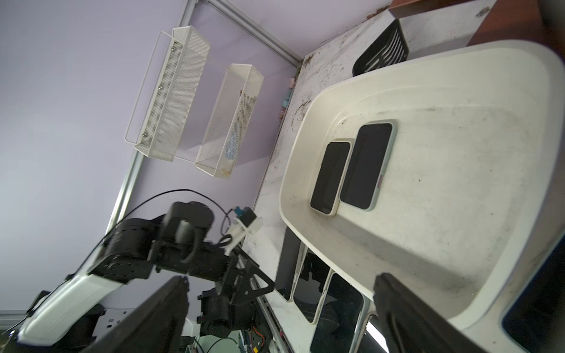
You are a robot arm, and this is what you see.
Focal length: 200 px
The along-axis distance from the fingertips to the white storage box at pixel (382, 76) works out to 280mm.
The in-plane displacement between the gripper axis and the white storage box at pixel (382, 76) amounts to 159mm right and 75mm up.
